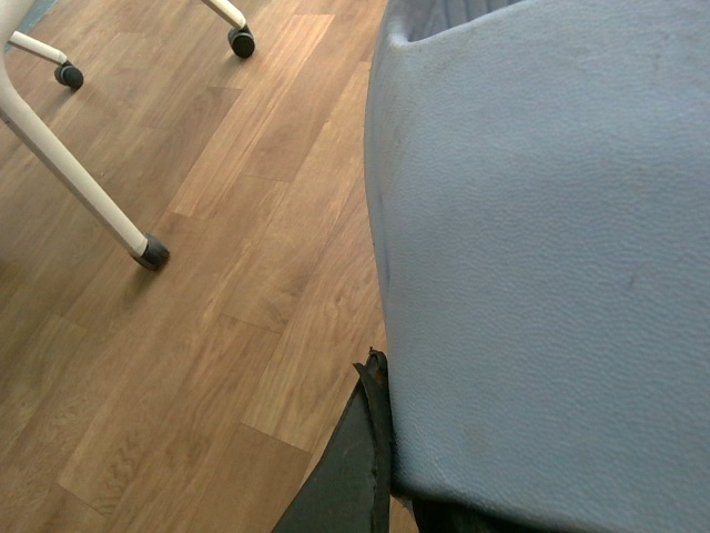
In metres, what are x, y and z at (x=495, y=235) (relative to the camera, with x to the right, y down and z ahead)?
(0.020, -0.005, 0.063)

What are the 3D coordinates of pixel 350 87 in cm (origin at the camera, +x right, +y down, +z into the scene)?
(-0.8, -33.7, 80.1)

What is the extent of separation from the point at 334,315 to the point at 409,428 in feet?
1.736

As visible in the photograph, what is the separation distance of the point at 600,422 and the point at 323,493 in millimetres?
38

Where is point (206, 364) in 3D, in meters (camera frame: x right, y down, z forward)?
(-0.208, 0.129, 0.622)

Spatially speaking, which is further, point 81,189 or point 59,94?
point 59,94

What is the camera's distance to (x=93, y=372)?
674 mm

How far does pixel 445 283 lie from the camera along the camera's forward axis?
68mm

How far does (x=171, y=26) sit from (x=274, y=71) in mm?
420

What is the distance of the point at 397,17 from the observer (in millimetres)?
103

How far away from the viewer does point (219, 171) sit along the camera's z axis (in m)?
0.791

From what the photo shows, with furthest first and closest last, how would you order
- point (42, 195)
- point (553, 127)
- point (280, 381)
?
point (42, 195), point (280, 381), point (553, 127)

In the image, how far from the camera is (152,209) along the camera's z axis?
0.795 meters

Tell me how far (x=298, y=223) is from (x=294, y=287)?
4.27 inches

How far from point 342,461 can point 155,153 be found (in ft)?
3.042

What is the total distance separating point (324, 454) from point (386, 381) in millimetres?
17

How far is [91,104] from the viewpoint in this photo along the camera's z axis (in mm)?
1019

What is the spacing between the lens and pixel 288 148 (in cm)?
77.0

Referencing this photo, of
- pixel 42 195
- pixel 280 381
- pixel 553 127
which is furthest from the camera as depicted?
pixel 42 195

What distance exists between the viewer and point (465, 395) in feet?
0.211

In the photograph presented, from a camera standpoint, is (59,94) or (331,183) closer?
(331,183)

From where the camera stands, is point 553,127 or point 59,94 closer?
point 553,127

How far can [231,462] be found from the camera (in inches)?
21.65
